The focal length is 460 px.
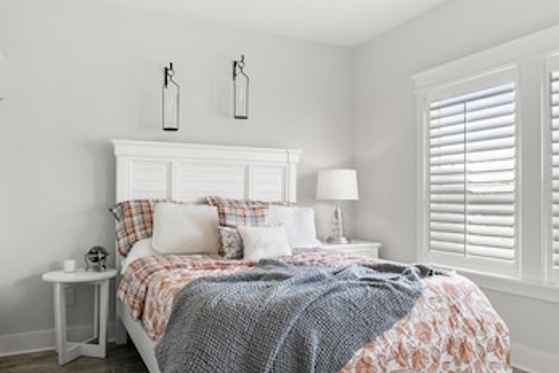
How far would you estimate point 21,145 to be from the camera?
3465 millimetres

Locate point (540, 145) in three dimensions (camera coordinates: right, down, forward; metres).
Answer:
(1.71, -0.27, 3.07)

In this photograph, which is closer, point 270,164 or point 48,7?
point 48,7

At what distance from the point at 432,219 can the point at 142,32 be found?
115 inches

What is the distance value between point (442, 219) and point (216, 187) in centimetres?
193

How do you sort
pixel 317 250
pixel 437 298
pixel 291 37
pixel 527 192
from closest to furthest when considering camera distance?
pixel 437 298 → pixel 527 192 → pixel 317 250 → pixel 291 37

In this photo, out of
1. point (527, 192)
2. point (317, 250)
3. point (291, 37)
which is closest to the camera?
point (527, 192)

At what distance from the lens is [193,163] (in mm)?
3939

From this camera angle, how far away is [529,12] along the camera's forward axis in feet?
10.4

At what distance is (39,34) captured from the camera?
3.54m

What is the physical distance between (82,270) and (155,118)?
4.51 ft

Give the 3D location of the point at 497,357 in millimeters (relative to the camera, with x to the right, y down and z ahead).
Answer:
(1044, 823, 2234)

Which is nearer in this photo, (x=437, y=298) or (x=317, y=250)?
(x=437, y=298)

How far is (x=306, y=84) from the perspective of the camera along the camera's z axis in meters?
4.66

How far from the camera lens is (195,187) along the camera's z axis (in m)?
3.94

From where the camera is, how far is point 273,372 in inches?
66.5

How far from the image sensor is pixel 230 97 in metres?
4.25

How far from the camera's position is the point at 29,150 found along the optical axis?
3.49 metres

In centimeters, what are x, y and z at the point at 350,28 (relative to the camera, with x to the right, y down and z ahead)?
(67, -149, 437)

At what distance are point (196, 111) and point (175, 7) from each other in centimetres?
88

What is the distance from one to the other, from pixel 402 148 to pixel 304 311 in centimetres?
279

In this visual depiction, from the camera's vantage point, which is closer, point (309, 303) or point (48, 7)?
point (309, 303)

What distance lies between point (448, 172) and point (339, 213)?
114 centimetres
